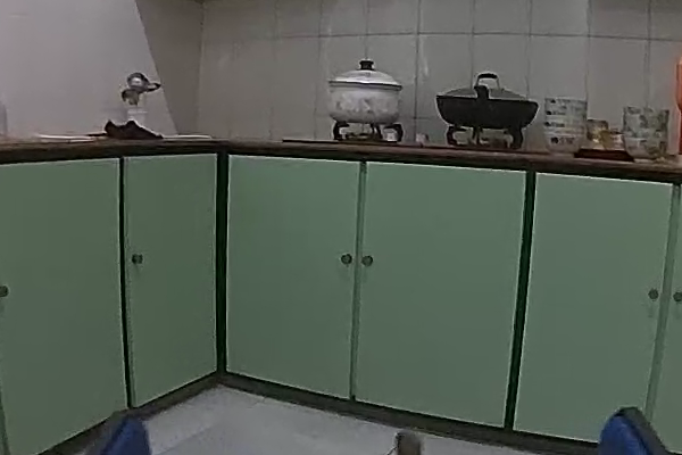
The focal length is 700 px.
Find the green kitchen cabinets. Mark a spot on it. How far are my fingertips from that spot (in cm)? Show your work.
Where the fingertips would meet: at (372, 412), depth ≈ 13.1 cm
Green kitchen cabinets: at (432, 288), depth ≈ 184.8 cm
Ahead = object depth − fingertip depth = 184.8 − 13.1 = 171.7 cm
Right of the fingertips ≈ 15.7 cm
Down from the fingertips ≈ 11.9 cm
Distance = √(ahead² + right² + down²) = √(171.7² + 15.7² + 11.9²) = 172.8 cm
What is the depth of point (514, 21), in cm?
219.1
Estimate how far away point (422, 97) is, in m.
2.351
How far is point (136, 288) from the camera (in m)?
1.788
